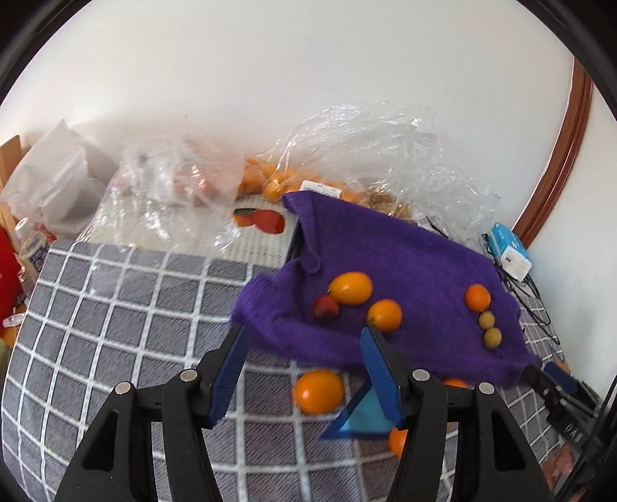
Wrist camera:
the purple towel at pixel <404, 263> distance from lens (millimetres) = 297
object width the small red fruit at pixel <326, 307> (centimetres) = 2.3
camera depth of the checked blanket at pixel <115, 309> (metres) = 0.159
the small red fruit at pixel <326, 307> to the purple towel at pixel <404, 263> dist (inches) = 6.2
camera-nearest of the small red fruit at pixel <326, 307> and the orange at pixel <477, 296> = small red fruit
